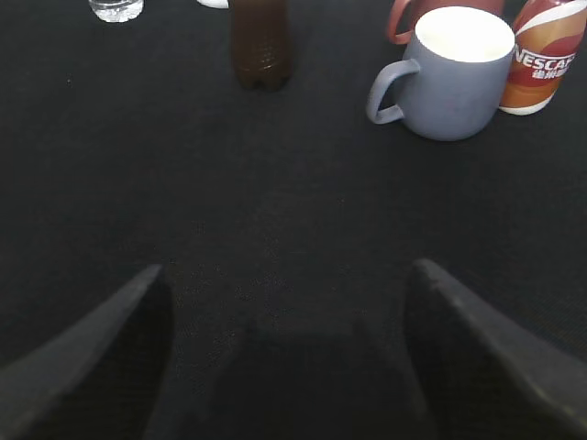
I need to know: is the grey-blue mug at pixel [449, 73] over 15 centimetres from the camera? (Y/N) Y
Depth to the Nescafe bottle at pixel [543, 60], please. about 35.1 centimetres
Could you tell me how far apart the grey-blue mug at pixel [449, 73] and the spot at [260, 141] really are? about 15.4 centimetres
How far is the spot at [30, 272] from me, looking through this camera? about 30.7 centimetres
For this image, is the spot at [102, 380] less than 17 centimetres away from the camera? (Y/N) Y
